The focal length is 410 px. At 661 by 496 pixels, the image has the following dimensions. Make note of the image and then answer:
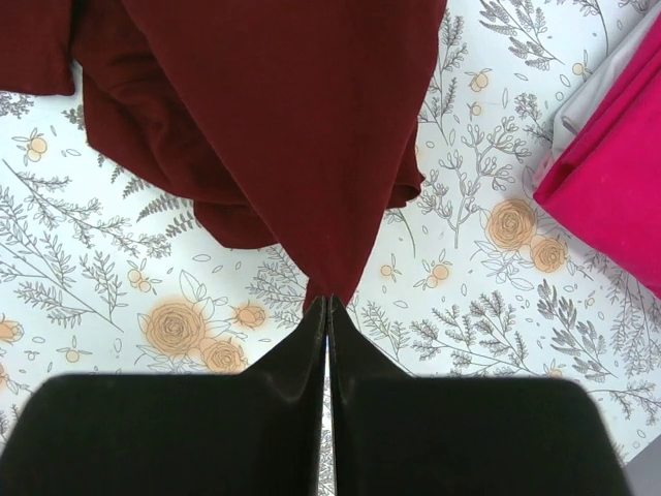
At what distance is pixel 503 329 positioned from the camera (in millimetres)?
325

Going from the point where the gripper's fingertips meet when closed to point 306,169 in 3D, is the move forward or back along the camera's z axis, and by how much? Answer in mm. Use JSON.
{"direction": "forward", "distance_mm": 80}

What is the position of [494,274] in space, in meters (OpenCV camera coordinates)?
(0.127, 0.017, 0.316)

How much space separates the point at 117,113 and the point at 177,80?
52 mm

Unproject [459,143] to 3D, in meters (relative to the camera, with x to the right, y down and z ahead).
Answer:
(0.093, -0.080, 0.294)

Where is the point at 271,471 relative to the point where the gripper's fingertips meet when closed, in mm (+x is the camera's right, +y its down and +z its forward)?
(-5, 4, -107)

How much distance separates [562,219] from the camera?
268 mm

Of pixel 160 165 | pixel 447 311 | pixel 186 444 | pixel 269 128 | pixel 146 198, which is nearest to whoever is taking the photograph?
pixel 186 444

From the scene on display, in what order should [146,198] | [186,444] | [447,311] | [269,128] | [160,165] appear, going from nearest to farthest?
[186,444]
[269,128]
[160,165]
[146,198]
[447,311]

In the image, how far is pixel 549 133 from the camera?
300 mm

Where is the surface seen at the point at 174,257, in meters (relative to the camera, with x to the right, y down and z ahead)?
(-0.112, 0.004, 0.289)

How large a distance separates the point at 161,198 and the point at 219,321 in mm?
97

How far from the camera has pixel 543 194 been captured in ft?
0.871

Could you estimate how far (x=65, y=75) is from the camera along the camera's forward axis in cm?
25.3

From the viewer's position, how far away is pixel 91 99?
0.254 meters

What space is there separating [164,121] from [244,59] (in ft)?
0.212

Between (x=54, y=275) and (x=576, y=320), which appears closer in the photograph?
(x=54, y=275)

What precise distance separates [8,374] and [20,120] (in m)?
0.181

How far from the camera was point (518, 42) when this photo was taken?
0.937 feet

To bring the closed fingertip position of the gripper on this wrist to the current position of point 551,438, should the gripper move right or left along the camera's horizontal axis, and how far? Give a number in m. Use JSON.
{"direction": "right", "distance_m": 0.018}

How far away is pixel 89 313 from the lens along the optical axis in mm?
290

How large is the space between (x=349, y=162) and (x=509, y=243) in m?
0.159

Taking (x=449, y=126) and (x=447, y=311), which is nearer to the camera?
(x=449, y=126)

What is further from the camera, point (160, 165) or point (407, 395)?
point (160, 165)

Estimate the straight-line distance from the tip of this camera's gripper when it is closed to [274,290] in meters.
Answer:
0.157

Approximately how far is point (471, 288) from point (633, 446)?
22.1 cm

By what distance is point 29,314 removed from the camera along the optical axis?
286 mm
